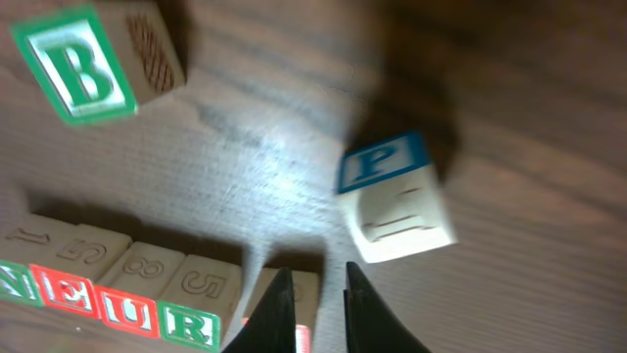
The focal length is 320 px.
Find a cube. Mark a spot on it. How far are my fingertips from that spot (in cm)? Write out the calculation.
Where the fingertips would meet: pixel (309, 291), depth ≈ 9.5 cm
Cube: pixel (388, 192), depth ≈ 9.6 cm
Ahead = object depth - fingertip depth = 9.6 - 9.5 = 0.1 cm
Right of the fingertips ≈ 2.4 cm
Down from the fingertips ≈ -3.0 cm
Distance = √(ahead² + right² + down²) = √(0.1² + 2.4² + (-3.0)²) = 3.8 cm
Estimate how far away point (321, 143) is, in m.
0.126
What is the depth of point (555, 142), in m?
0.111
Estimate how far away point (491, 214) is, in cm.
12.9
